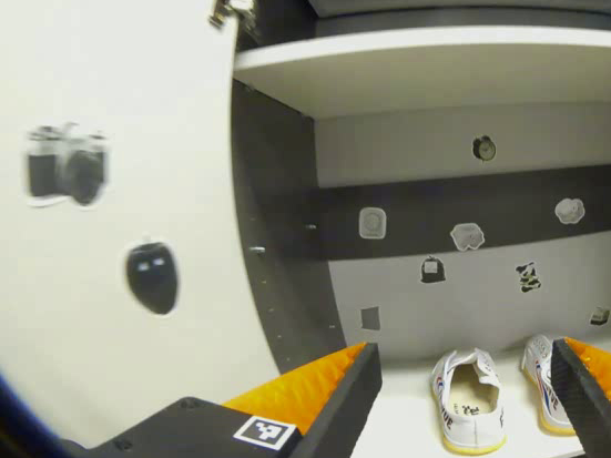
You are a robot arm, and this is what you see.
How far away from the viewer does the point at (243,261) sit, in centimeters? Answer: 26.2cm, roughly.
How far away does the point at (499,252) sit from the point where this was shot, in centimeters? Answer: Approximately 44.7cm.
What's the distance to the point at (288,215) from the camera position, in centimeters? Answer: Its depth is about 39.4cm.
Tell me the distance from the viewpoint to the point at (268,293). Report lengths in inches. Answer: About 12.6in.
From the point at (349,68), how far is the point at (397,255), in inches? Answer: Roughly 12.3in in a straight line.
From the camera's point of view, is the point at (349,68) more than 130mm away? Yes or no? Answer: yes
